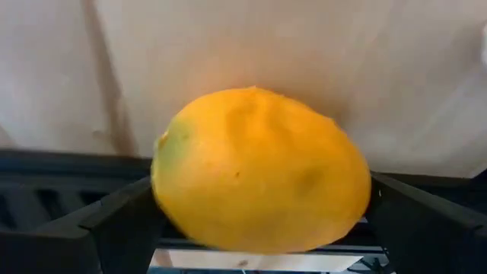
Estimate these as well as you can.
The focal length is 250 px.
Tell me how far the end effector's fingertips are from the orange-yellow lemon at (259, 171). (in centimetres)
Distance is 3.9 cm.
